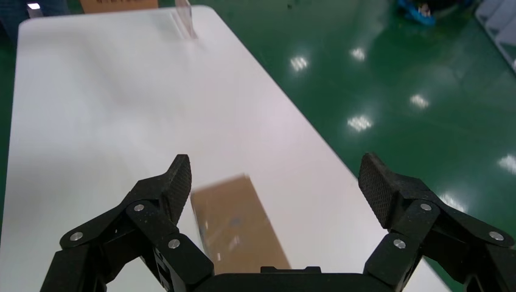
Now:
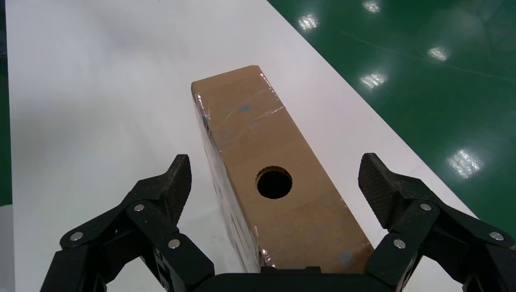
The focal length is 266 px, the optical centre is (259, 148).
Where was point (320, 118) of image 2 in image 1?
[305, 178]
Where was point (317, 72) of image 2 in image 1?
[304, 131]
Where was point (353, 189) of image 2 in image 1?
[334, 251]
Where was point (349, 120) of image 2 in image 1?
[332, 180]
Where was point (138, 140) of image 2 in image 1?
hidden
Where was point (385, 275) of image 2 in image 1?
on the gripper
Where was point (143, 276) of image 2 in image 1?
out of view
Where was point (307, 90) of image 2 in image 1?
[294, 150]
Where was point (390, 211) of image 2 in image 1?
on the gripper
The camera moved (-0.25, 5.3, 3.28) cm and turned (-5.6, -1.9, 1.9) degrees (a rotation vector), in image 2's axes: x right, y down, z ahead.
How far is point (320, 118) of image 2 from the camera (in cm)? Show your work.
In image 1: (305, 178)
Lens distortion: small
With the camera's turn undone = (305, 178) rotated by (5.6, 1.9, -1.9) degrees = (314, 150)
Disparity in y = 150 - 118 = 32 px
Pixels from centre = 150 - 148 = 2 px
Depth = (focal length · move down - pixels from centre · move ahead) / disparity = (266 · 5.3 - 2 · 3.28) / 32 = (1409.8 - 6.56) / 32 = 1403.24 / 32 = 43.9 cm
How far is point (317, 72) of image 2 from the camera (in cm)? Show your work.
In image 1: (304, 131)
Lens distortion: small
With the camera's turn undone = (304, 131) rotated by (5.6, 1.9, -1.9) degrees = (313, 103)
Disparity in y = 103 - 72 = 31 px
Pixels from centre = 103 - 148 = -45 px
Depth = (focal length · move down - pixels from centre · move ahead) / disparity = (266 · 5.3 - (-45) · 3.28) / 31 = (1409.8 - (-147.6)) / 31 = 1557.4 / 31 = 50.2 cm
